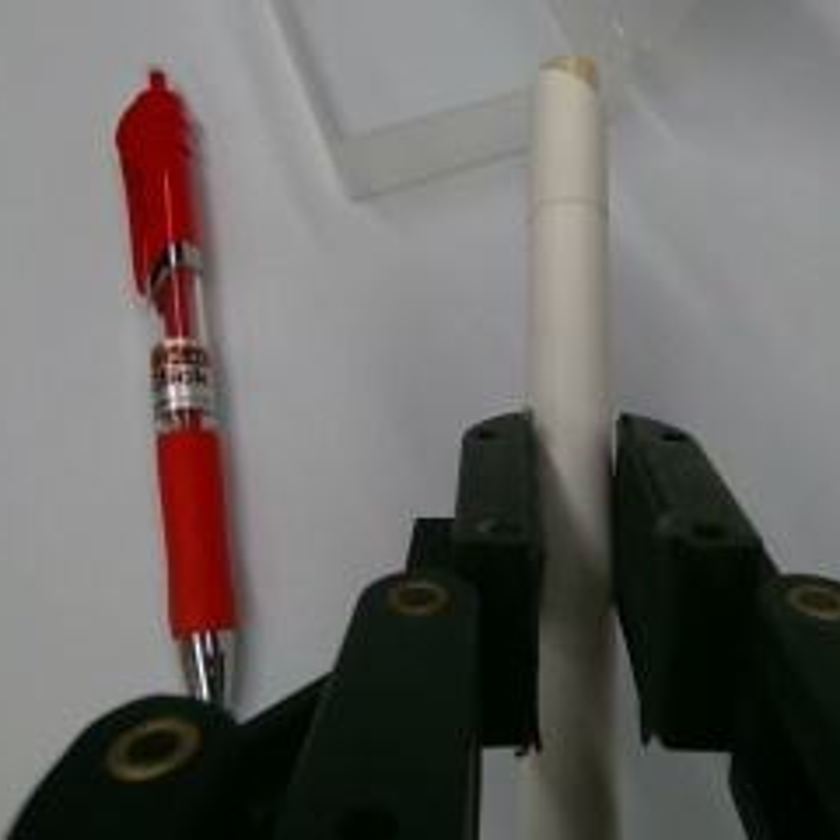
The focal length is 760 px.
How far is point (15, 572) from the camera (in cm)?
14.6
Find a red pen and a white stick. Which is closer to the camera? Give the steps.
Red pen: at (155, 138), depth ~ 17.0 cm
White stick: at (565, 789), depth ~ 8.2 cm
Depths: 8.2 < 17.0
Closer to the camera: white stick
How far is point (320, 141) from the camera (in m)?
0.182
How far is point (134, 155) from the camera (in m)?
0.169
